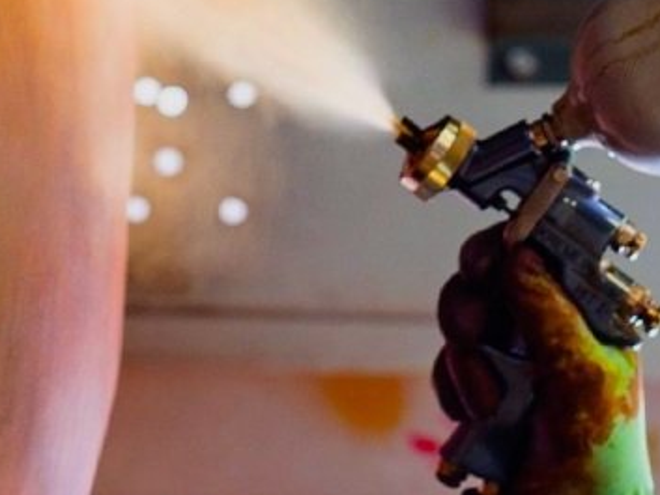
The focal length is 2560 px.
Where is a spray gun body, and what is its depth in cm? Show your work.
Pixel: (556, 234)
Opposite edges: (507, 477), (518, 122)
Size in the image = sqrt((518 - 507)**2 + (477 - 122)**2) = 355 px
True size ~ 15.6 cm
Depth = focal length * true size / size in the image = 2560 * 15.6 / 355 = 112.5 cm
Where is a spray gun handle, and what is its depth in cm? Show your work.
Pixel: (496, 430)
Opposite edges: (457, 486), (526, 357)
Size in the image = sqrt((526 - 457)**2 + (486 - 357)**2) = 146 px
True size ~ 6.4 cm
Depth = focal length * true size / size in the image = 2560 * 6.4 / 146 = 112.2 cm
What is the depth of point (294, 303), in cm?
171.7
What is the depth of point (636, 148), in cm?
110.2
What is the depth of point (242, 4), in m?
1.736
